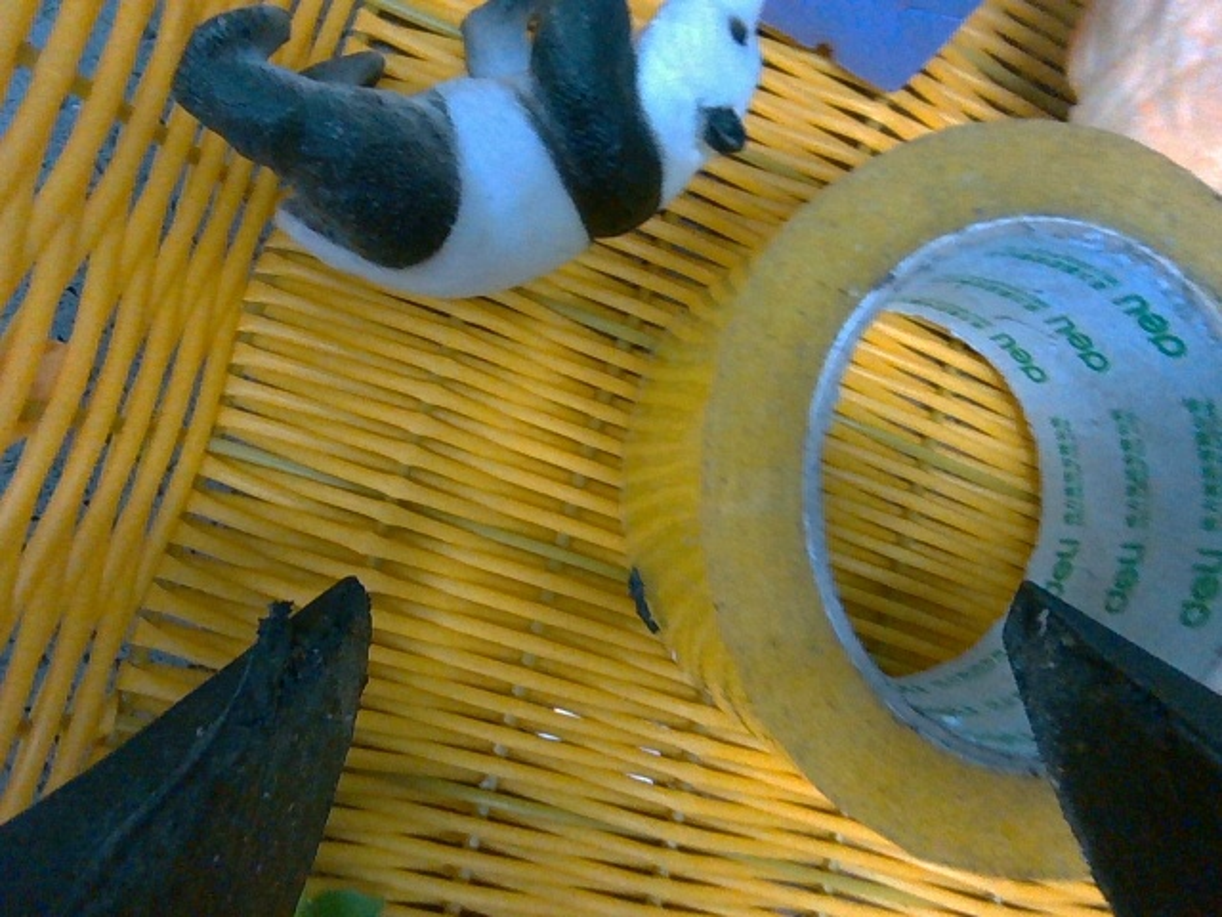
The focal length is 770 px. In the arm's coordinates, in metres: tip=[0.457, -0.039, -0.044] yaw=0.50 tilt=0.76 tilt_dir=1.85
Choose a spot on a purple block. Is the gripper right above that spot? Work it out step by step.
Purple block: pixel (881, 39)
Where the gripper would land: (686, 609)
Error right in the picture ≈ 0.043 m
Error up in the picture ≈ 0.110 m
Picture right, in the arm's axes = (cos(yaw), sin(yaw)) = (cos(0.50), sin(0.50)) = (0.878, 0.479)
Picture up, in the arm's axes = (-sin(yaw), cos(yaw)) = (-0.479, 0.878)
Move = error right × picture right + error up × picture up = 0.043 × (0.878, 0.479) + 0.110 × (-0.479, 0.878) = (-0.015, 0.117) m
Target = tip + move = (0.457, -0.039) + (-0.015, 0.117) = (0.442, 0.078) m
Length of the move = √((-0.015)² + 0.117²) = 0.118 m
Lined up (within 0.02 m)? 0.118 ≥ 0.02, so no
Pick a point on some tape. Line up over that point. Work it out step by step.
Tape: pixel (1054, 243)
Where the gripper would land: (686, 609)
Error right in the picture ≈ 0.053 m
Error up in the picture ≈ 0.054 m
Picture right, in the arm's axes = (cos(yaw), sin(yaw)) = (cos(0.50), sin(0.50)) = (0.878, 0.479)
Picture up, in the arm's axes = (-sin(yaw), cos(yaw)) = (-0.479, 0.878)
Move = error right × picture right + error up × picture up = 0.053 × (0.878, 0.479) + 0.054 × (-0.479, 0.878) = (0.021, 0.073) m
Target = tip + move = (0.457, -0.039) + (0.021, 0.073) = (0.478, 0.034) m
Length of the move = √(0.021² + 0.073²) = 0.076 m
Lined up already (within 0.02 m)? 0.076 ≥ 0.02, so no
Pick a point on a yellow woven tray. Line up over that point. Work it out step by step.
Yellow woven tray: pixel (239, 438)
Where the gripper would land: (686, 609)
Error right in the picture ≈ -0.068 m
Error up in the picture ≈ 0.028 m
Picture right, in the arm's axes = (cos(yaw), sin(yaw)) = (cos(0.50), sin(0.50)) = (0.878, 0.479)
Picture up, in the arm's axes = (-sin(yaw), cos(yaw)) = (-0.479, 0.878)
Move = error right × picture right + error up × picture up = -0.068 × (0.878, 0.479) + 0.028 × (-0.479, 0.878) = (-0.073, -0.008) m
Target = tip + move = (0.457, -0.039) + (-0.073, -0.008) = (0.384, -0.047) m
Length of the move = √((-0.073)² + (-0.008)²) = 0.073 m
Lined up already (within 0.02 m)? 0.073 ≥ 0.02, so no
